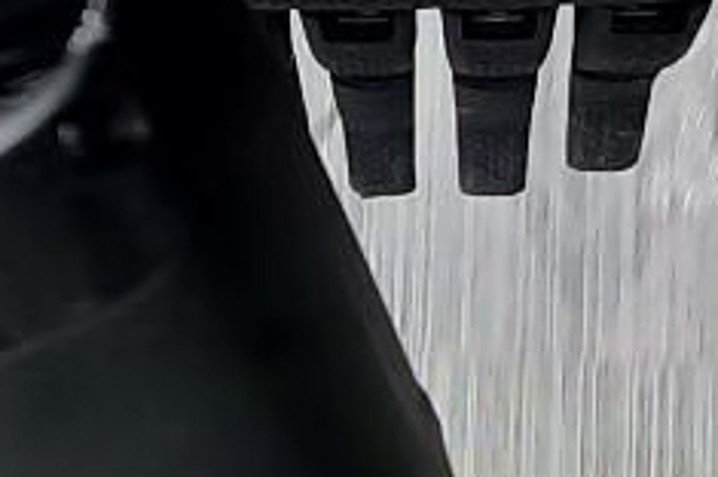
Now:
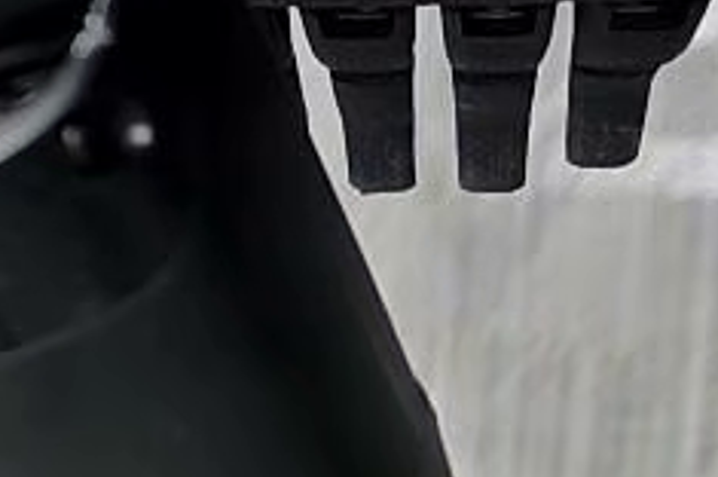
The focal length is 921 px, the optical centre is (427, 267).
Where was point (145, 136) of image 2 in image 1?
on the gripper
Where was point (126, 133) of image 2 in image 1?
on the gripper
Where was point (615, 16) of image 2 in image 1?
on the gripper
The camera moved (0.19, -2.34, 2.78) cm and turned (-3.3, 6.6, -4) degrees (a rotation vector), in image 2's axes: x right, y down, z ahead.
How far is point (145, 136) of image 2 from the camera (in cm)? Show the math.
Match in image 1: it moves with the camera, so can't triangulate
Estimated depth ≈ 5.1 cm
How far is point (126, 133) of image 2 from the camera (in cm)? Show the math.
Match in image 1: it moves with the camera, so can't triangulate
Estimated depth ≈ 5.0 cm
